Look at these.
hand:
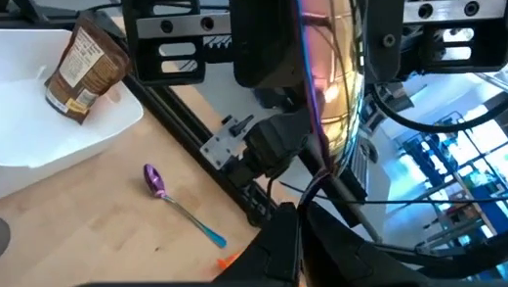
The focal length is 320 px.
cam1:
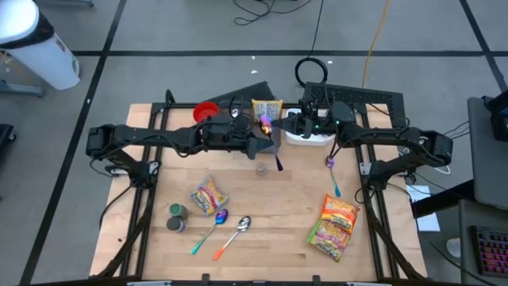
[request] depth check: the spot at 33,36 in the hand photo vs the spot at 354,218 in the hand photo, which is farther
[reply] Looks like the spot at 354,218 in the hand photo.
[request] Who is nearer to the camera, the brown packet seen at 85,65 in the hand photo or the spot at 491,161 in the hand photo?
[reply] The brown packet seen at 85,65 in the hand photo, I think.
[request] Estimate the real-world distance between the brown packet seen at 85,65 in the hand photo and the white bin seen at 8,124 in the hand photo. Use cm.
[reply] Around 11cm, point to point.
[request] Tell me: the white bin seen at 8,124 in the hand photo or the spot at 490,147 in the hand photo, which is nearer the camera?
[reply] The white bin seen at 8,124 in the hand photo is closer to the camera.
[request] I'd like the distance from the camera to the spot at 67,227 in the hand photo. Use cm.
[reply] About 34cm from the camera.
